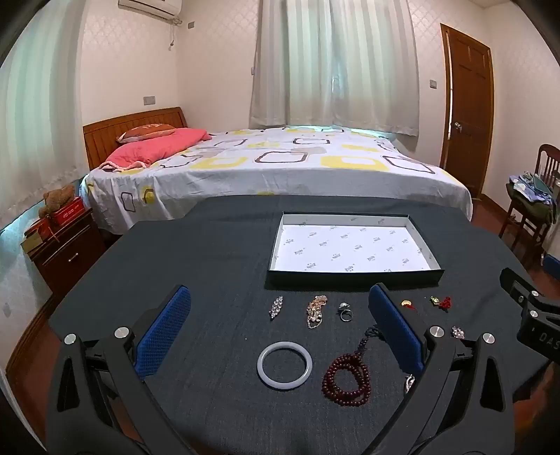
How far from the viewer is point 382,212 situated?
0.595 metres

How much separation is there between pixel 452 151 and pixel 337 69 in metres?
1.492

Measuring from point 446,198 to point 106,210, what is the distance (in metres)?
1.630

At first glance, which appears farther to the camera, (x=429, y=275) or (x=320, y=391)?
(x=429, y=275)

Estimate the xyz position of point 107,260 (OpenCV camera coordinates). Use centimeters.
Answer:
(-44.4, 8.9, 42.0)

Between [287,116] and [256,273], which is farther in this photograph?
[287,116]

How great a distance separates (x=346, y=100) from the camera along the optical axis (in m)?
1.660

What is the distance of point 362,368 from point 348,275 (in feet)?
0.500

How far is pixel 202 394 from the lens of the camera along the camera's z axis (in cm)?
19.2

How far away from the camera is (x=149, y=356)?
6.0cm

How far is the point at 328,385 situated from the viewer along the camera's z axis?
20.1cm

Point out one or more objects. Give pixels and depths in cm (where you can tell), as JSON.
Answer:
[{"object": "white bangle", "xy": [284, 365]}, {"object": "tray", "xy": [354, 277], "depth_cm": 32.9}]

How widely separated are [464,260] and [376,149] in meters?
0.872

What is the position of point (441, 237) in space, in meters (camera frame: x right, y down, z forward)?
(0.426, 0.029, 0.454)

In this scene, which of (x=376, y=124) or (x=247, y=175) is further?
(x=376, y=124)

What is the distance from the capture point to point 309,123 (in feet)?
6.061

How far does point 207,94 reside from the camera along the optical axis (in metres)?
1.882

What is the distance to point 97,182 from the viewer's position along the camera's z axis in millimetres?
881
